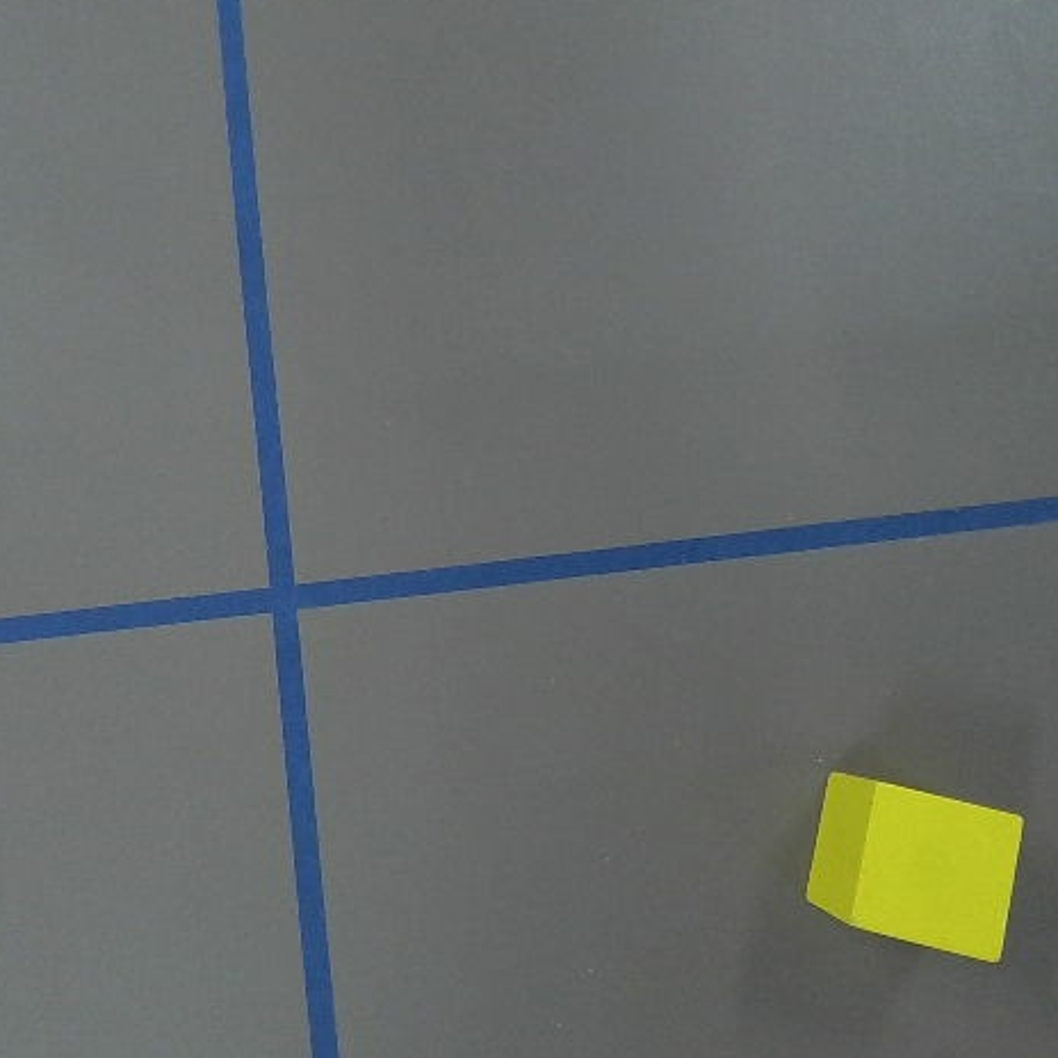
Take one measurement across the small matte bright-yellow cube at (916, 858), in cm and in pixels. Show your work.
Real span ≈ 4.9 cm
Edge pixels: (897, 937), (932, 795)
Span in pixels = √((932 − 897)² + (937 − 795)²) = 146 px
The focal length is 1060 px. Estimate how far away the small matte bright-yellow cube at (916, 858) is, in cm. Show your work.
Depth = focal length × real span ÷ span in pixels = 1060 × 4.9 ÷ 146 = 35.6 cm
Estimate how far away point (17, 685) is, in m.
0.420
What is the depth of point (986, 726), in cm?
40.9
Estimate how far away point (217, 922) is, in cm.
40.7
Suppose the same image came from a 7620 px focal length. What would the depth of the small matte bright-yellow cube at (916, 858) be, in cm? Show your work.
Depth = focal length × real span ÷ span in pixels = 7620 × 4.9 ÷ 146 = 255.7 cm
